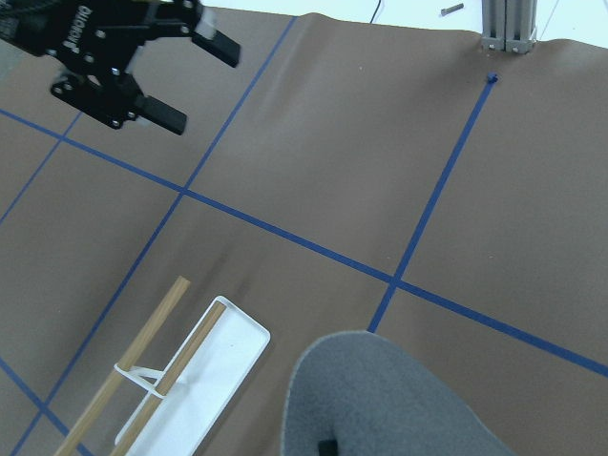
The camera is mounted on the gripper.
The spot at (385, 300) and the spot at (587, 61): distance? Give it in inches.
16.4
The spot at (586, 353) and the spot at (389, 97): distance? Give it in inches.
17.0
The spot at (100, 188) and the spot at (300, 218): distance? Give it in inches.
17.2
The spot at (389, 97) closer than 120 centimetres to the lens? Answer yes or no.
yes
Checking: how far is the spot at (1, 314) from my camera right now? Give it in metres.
0.803
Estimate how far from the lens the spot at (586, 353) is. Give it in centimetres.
44.8
